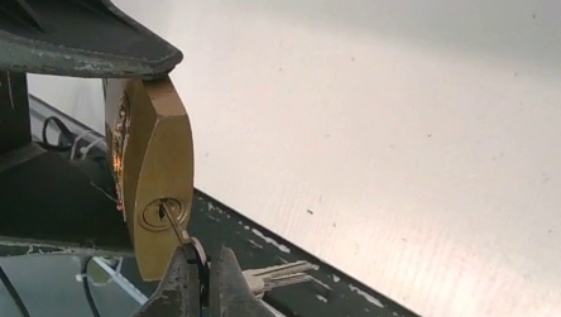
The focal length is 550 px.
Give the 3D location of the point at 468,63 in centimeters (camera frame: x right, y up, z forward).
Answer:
(10.3, 5.2, 32.3)

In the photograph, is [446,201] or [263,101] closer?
[446,201]

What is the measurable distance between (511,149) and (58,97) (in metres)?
0.501

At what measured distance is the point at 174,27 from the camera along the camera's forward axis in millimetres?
486

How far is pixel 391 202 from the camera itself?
351mm

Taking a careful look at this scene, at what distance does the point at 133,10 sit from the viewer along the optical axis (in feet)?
1.730

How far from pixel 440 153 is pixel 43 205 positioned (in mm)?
228

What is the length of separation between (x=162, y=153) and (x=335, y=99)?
0.243 metres

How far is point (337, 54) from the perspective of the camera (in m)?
0.378

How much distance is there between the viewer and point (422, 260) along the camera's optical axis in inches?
13.29

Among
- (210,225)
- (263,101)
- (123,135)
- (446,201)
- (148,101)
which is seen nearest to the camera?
(148,101)

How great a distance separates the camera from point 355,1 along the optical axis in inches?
14.54

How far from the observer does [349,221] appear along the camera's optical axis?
370 millimetres

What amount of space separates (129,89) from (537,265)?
23.8 cm

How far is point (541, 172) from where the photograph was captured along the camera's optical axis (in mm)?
299

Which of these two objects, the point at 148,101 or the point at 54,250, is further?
the point at 54,250

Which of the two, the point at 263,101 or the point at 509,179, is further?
the point at 263,101

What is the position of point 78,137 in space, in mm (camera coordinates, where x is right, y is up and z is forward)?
(-223, 24, 582)

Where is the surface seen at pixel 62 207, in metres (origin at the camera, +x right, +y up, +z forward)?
(-0.082, -0.018, 0.195)

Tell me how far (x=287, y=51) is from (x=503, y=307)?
220 millimetres

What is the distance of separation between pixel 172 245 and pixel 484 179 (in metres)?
0.206

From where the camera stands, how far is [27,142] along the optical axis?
8.67 inches

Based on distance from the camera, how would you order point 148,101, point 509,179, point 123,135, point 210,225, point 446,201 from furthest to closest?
point 210,225 → point 446,201 → point 509,179 → point 123,135 → point 148,101
